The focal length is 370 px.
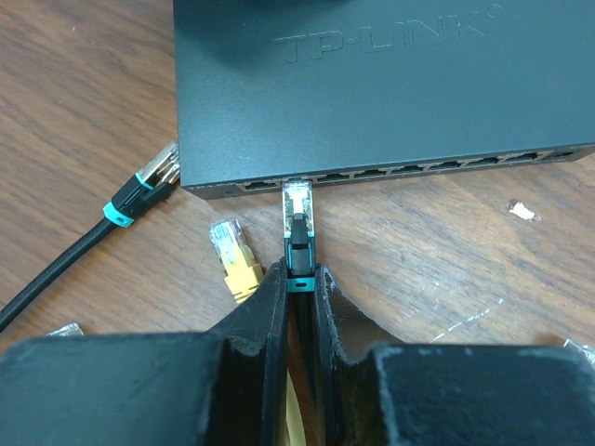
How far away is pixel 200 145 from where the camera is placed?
13.7 centimetres

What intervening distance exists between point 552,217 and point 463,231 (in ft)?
0.120

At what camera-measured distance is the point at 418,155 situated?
5.15 inches

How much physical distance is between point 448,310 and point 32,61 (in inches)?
8.89

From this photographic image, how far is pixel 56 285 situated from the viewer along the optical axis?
16.3 centimetres

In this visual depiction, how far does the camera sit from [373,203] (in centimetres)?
15.5

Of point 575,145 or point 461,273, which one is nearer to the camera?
point 575,145

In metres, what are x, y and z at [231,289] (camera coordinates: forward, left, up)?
(0.149, 0.030, -0.025)

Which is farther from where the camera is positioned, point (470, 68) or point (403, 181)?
point (403, 181)

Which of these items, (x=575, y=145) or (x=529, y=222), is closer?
(x=575, y=145)

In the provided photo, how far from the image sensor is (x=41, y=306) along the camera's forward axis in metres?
0.163

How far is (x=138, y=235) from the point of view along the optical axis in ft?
0.533

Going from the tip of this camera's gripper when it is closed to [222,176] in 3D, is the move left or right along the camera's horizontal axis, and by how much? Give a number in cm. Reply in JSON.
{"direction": "left", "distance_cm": 2.9}

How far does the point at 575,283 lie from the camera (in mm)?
145

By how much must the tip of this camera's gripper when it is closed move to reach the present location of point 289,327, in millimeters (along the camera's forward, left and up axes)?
(0, 5, -23)

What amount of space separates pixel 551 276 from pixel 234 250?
0.129 metres

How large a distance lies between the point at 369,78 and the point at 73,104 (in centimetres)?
14.0

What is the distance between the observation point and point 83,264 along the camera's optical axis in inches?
6.43

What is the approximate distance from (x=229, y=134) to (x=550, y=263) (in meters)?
0.137

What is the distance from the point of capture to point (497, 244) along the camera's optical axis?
149 mm

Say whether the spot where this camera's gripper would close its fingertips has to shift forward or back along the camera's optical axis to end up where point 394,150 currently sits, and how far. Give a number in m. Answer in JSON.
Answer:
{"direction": "back", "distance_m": 0.018}

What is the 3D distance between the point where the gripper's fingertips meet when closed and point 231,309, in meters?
0.035

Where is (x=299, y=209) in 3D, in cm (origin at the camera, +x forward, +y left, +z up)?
(14.2, 0.2, 0.7)

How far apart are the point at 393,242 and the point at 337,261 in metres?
0.025

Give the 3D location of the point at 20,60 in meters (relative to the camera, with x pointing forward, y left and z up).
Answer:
(0.178, 0.140, 0.083)
